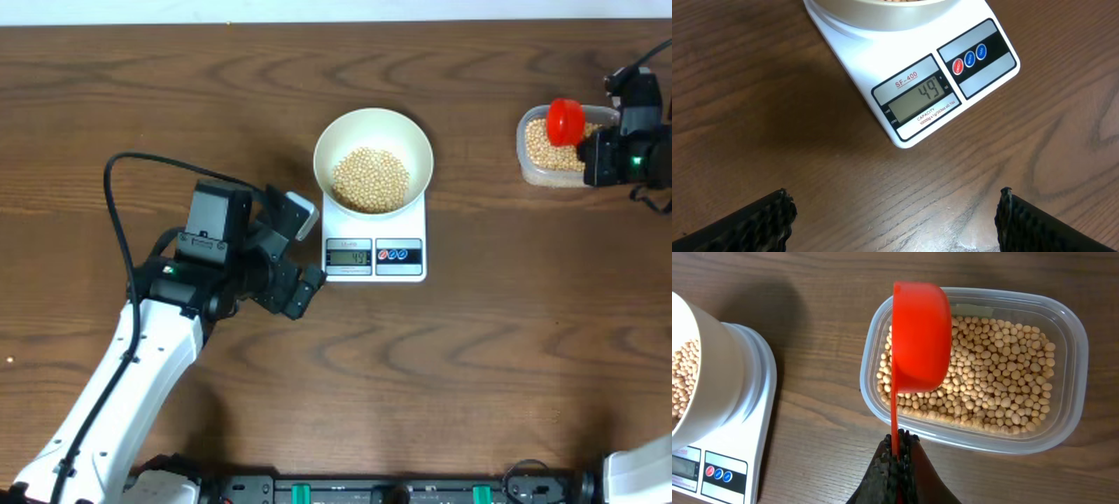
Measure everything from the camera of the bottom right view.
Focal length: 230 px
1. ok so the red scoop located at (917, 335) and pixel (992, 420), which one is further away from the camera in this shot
pixel (992, 420)
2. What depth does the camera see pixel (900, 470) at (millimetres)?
73 mm
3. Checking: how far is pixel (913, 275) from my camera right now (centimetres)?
26.5 cm
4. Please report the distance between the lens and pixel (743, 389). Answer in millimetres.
246 mm
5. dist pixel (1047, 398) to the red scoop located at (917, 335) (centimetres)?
13.3 cm
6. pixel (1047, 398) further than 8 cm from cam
yep
